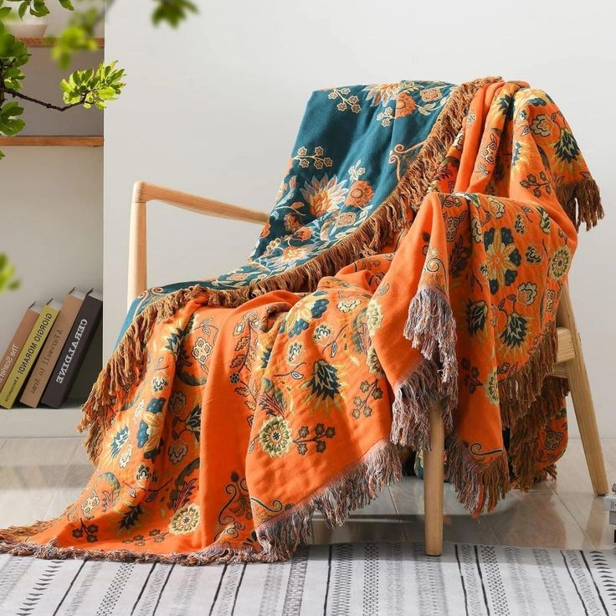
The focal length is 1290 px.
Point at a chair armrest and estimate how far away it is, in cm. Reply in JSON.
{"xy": [177, 202], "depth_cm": 200.9}
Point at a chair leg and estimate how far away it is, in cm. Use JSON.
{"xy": [582, 401], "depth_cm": 198.8}
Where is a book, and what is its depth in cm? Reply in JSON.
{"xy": [52, 348], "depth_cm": 239.1}
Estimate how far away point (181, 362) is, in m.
1.82
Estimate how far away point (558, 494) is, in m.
2.01
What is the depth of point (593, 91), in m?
2.37
